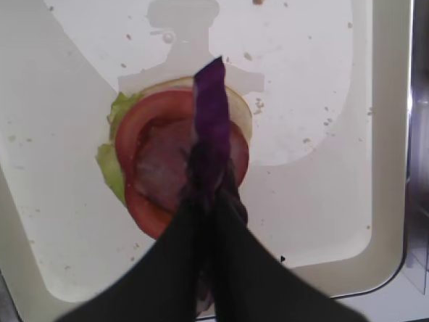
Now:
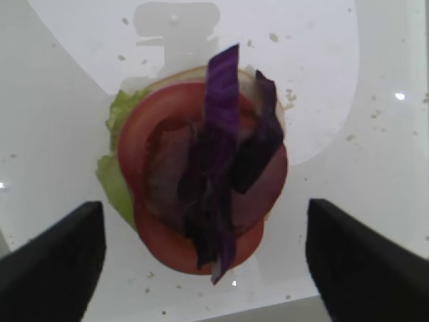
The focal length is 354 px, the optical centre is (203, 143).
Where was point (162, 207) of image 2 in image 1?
[148, 187]
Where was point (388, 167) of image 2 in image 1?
[337, 167]
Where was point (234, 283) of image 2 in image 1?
hidden
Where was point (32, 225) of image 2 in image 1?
[40, 198]
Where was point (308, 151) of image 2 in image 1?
[272, 149]
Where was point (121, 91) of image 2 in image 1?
[121, 93]
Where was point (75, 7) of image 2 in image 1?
[87, 22]
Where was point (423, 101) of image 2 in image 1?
[367, 114]
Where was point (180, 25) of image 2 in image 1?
[171, 42]
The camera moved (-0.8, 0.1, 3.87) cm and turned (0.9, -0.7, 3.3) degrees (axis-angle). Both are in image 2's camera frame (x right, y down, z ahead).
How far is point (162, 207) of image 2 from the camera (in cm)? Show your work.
Match in image 1: (148, 187)
Lens distortion: small
Corrected for the turn = (148, 187) rotated by (-0.9, 0.7, -3.3) degrees = (155, 196)
Disparity in y = 196 - 207 = -11 px
Pixels from centre = 196 - 143 = 53 px
Depth = (focal length * move down - pixels from centre * move ahead) / disparity = (354 * 0.1 - 53 * 3.87) / (-11) = (35.4 - 205.11) / (-11) = -169.71 / (-11) = 15.4 cm
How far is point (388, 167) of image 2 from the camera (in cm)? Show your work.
Match in image 1: (337, 167)
Lens distortion: small
Corrected for the turn = (337, 167) rotated by (-0.9, 0.7, -3.3) degrees = (343, 165)
Disparity in x = 343 - 388 = -45 px
Pixels from centre = 343 - 203 = 140 px
Depth = (focal length * move right - pixels from centre * move ahead) / disparity = (354 * (-0.8) - 140 * 3.87) / (-45) = (-283.2 - 541.8) / (-45) = -825 / (-45) = 18.3 cm
